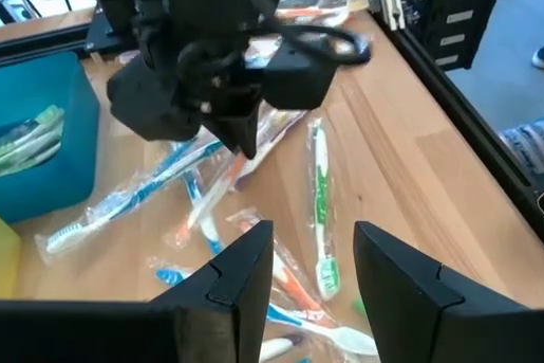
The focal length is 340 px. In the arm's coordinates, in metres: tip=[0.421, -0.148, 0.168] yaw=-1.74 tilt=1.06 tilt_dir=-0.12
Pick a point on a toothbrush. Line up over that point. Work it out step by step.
Toothbrush: pixel (325, 267)
Where the gripper would land: (319, 360)
Gap right in the picture ≈ 0.010 m
Gap up in the picture ≈ 0.066 m
Picture right, in the arm's axes = (cos(yaw), sin(yaw)) = (cos(-1.74), sin(-1.74)) = (-0.168, -0.986)
Picture up, in the arm's axes = (-sin(yaw), cos(yaw)) = (0.986, -0.168)
Move = gap right · picture right + gap up · picture up = 0.010 · (-0.168, -0.986) + 0.066 · (0.986, -0.168) = (0.063, -0.021) m
Target = tip + move = (0.421, -0.148) + (0.063, -0.021) = (0.484, -0.169) m
Length of the move = √(0.063² + (-0.021)²) = 0.066 m
Already lined up (within 0.02 m)? 0.066 ≥ 0.02, so no
